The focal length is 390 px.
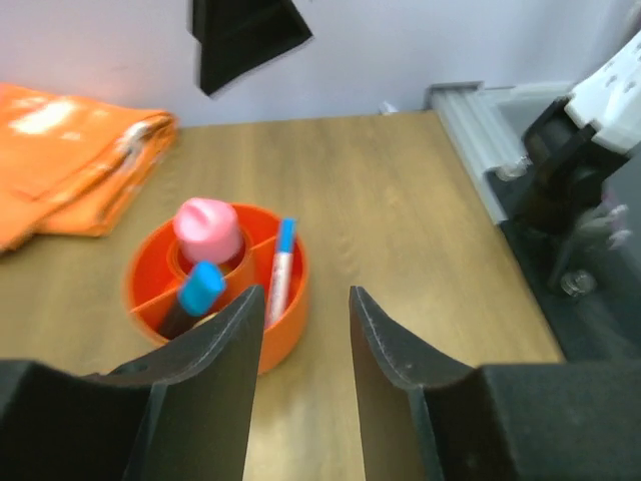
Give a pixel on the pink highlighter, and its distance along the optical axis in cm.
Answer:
[209,229], 26.7 cm

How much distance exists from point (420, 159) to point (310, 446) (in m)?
0.398

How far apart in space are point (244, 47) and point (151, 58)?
0.435m

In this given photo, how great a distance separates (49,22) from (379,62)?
472 millimetres

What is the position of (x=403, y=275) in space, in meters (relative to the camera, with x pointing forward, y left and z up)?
(0.433, -0.088, -0.033)

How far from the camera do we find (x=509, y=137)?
1.916 ft

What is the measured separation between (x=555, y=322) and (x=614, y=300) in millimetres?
78

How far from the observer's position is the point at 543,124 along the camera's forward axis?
392 mm

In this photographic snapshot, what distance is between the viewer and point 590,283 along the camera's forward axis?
1.373 feet

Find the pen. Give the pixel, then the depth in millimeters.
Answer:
(280, 269), 330 millimeters

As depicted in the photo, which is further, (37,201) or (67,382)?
(37,201)

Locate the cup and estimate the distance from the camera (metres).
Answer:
(285, 329), 0.313 metres

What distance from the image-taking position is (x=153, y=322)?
0.999ft

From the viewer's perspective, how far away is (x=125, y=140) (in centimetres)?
51.4

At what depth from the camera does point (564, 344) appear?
384 mm

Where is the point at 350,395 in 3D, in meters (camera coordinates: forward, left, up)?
(0.351, -0.024, -0.134)

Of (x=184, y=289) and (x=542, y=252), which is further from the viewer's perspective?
(x=542, y=252)

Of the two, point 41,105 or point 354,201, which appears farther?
point 41,105

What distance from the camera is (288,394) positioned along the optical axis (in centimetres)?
35.0

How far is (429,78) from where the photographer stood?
0.658 metres
